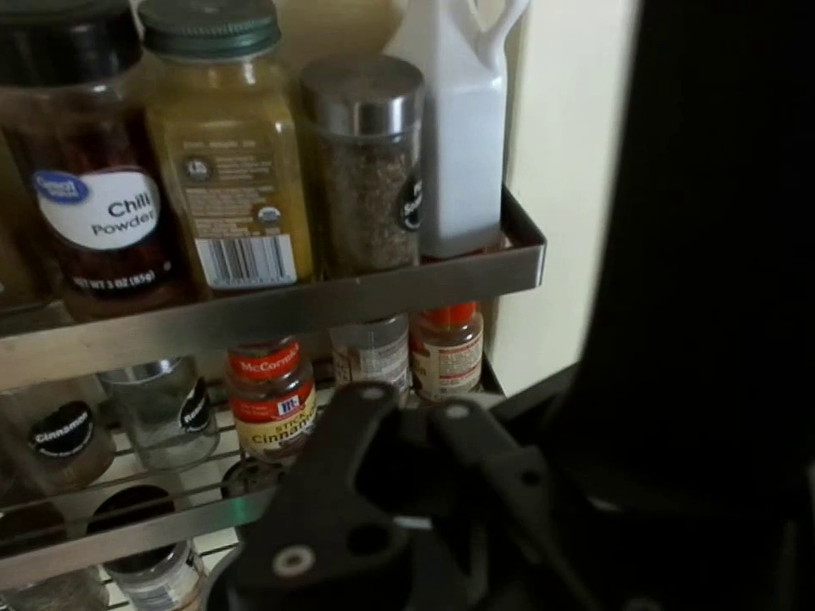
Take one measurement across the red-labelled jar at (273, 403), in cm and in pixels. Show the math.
Physical size: about 4.2 cm
Edges: (232, 412), (315, 394)
Size in pixels = sqrt((315 - 232)^2 + (412 - 394)^2) = 85 px
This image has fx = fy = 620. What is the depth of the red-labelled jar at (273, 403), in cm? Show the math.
Depth = focal length * physical size / size in pixels = 620 * 4.2 / 85 = 30.6 cm
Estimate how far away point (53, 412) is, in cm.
29.4
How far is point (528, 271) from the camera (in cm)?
29.3
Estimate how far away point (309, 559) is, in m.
0.085
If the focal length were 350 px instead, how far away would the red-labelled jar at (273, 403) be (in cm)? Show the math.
Depth = focal length * physical size / size in pixels = 350 * 4.2 / 85 = 17.3 cm
